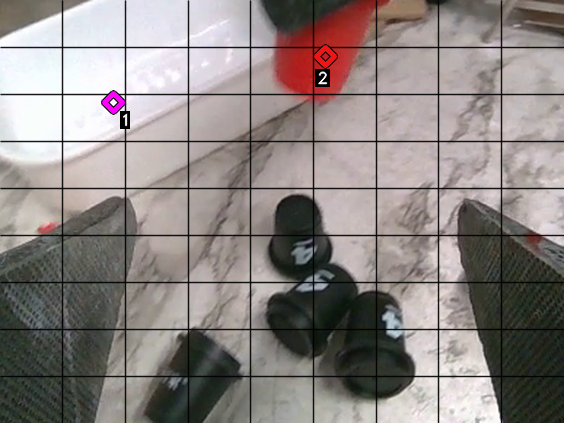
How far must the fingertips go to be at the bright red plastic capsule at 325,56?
About 5.0 centimeters.
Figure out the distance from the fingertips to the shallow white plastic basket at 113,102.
About 33.0 centimeters.
